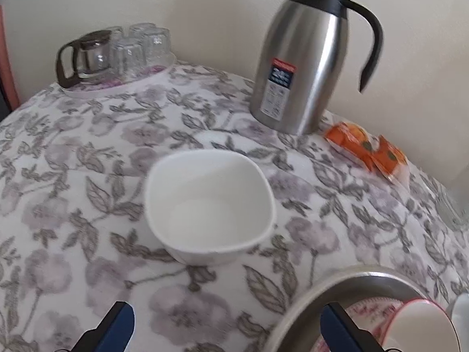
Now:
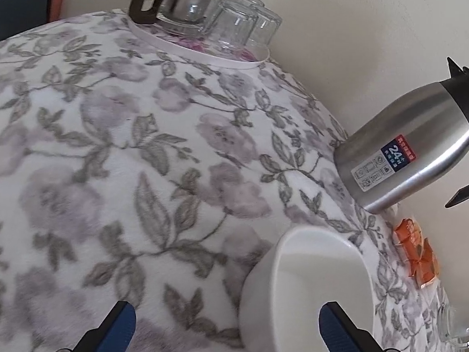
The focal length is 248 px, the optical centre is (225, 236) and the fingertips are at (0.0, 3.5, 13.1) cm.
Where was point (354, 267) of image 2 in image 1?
[241, 169]
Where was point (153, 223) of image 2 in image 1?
[99, 201]
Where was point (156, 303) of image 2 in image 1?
[106, 245]
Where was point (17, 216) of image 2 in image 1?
[22, 228]
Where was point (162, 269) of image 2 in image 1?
[107, 224]
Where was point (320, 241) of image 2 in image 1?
[197, 161]
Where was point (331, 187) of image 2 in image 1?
[247, 130]
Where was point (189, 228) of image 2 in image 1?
[122, 195]
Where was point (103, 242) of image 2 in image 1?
[71, 222]
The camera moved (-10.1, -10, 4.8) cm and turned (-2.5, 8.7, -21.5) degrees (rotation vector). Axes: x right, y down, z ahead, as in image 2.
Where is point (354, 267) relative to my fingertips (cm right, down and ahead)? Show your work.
Match in image 1: (241, 169)
Lens distortion: too large to triangulate
Depth ≈ 18.6 cm
Right of the camera ≈ 10.8 cm
Down from the camera ≈ 2.5 cm
Offset = (right, down, depth) - fingertips = (10.8, 2.5, 18.6) - (0.0, 3.5, 13.1) = (10.8, -1.0, 5.5) cm
Between the fingers? no
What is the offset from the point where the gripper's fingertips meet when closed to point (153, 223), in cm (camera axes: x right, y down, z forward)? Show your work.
Match in image 1: (99, 201)
Lens distortion: too large to triangulate
Depth ≈ 18.3 cm
Right of the camera ≈ -5.5 cm
Down from the camera ≈ -1.0 cm
Offset = (right, down, depth) - fingertips = (-5.5, -1.0, 18.3) - (0.0, 3.5, 13.1) = (-5.5, -4.5, 5.2) cm
Between the fingers? no
